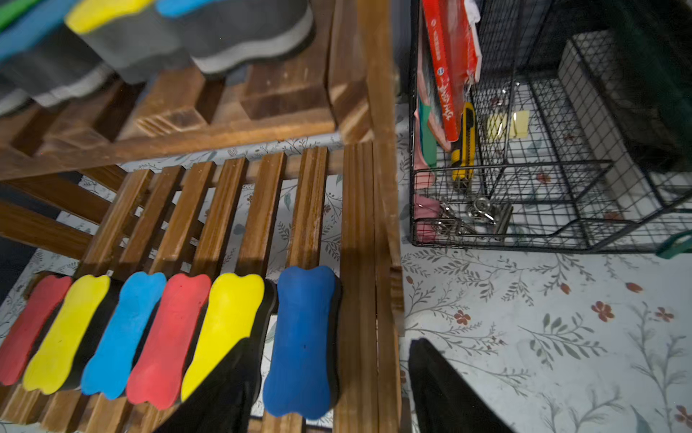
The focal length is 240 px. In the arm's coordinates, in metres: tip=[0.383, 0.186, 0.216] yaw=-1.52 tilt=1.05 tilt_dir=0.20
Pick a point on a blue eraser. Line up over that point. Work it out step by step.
Blue eraser: pixel (301, 388)
Going straight down, the gripper lands at: (360, 360)
Error right in the picture ≈ -0.029 m
Error up in the picture ≈ -0.014 m
Picture right, in the arm's axes = (cos(yaw), sin(yaw)) = (cos(-1.52), sin(-1.52)) = (0.051, -0.999)
Picture up, in the arm's axes = (-sin(yaw), cos(yaw)) = (0.999, 0.051)
Move = error right * picture right + error up * picture up = -0.029 * (0.051, -0.999) + (-0.014) * (0.999, 0.051) = (-0.015, 0.028) m
Target = tip + move = (0.383, 0.186) + (-0.015, 0.028) = (0.368, 0.214) m
Distance to move = sqrt((-0.015)^2 + 0.028^2) = 0.032 m
Already lined up (within 0.02 m)? 0.032 >= 0.02, so no
